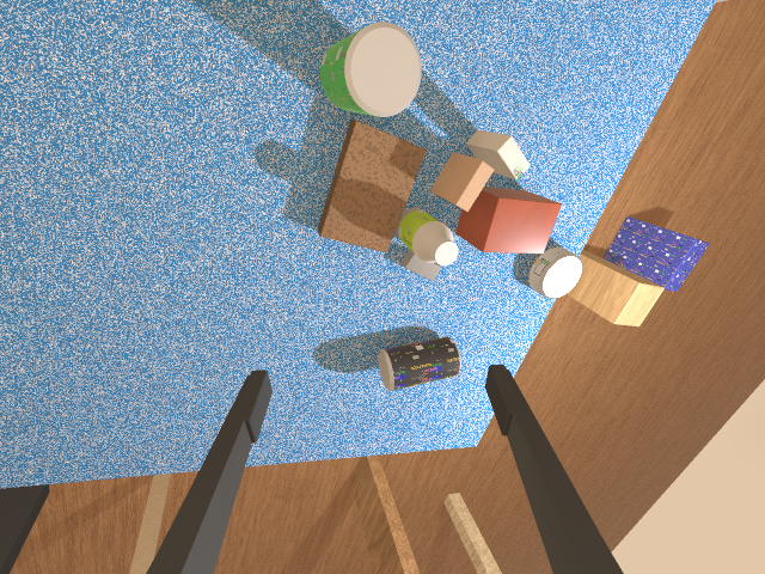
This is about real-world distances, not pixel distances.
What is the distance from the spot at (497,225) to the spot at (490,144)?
About 0.098 meters.
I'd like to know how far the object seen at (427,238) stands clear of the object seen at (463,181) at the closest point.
About 0.026 meters.
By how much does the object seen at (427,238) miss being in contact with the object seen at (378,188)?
About 0.007 meters.
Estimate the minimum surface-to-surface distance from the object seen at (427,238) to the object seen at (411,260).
About 0.008 meters.
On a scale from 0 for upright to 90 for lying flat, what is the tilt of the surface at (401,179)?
About 90°.
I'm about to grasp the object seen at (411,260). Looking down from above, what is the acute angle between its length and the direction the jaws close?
About 33°.
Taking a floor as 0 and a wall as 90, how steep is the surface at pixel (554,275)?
About 1°.
